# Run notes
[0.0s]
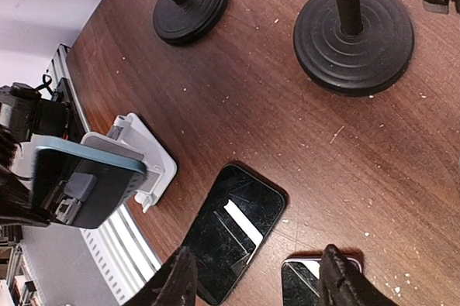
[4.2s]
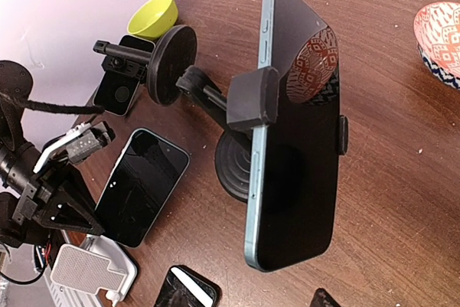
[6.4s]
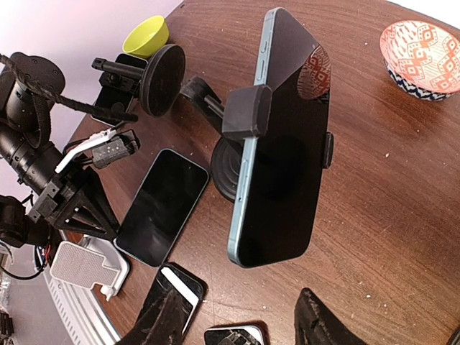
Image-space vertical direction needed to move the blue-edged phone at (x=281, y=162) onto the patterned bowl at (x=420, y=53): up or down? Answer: up
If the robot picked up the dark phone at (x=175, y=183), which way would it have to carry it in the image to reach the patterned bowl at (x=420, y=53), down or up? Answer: up
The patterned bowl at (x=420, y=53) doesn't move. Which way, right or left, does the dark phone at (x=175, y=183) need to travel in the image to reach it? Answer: right
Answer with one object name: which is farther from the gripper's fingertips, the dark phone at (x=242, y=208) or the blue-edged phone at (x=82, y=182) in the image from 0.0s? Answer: dark phone
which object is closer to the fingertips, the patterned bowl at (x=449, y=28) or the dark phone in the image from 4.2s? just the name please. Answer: dark phone
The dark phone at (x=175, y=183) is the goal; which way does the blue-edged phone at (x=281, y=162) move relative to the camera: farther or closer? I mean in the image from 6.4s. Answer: farther
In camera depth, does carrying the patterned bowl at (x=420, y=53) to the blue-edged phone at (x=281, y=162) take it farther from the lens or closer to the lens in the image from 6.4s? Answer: closer
